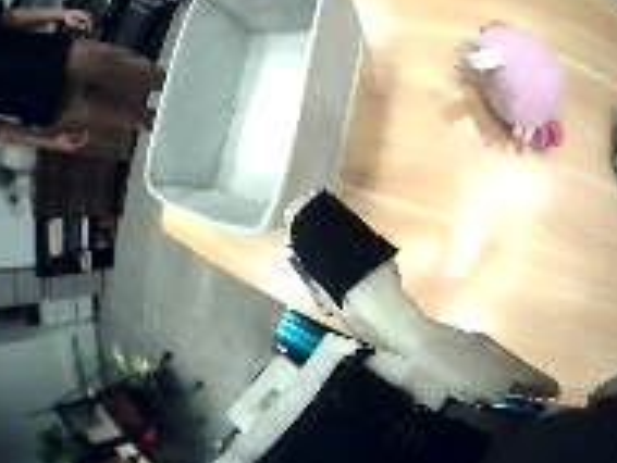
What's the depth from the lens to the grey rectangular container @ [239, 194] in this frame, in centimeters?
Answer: Its depth is about 41.9 centimeters.
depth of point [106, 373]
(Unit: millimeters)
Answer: Maybe 2349 millimeters.
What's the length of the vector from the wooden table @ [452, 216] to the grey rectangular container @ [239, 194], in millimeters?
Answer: I'd say 334 millimeters.
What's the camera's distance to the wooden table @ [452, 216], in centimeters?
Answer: I'd estimate 30.6 centimeters.
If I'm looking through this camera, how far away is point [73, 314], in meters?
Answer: Depth: 1.959 meters.
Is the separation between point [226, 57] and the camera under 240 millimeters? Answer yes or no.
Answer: No
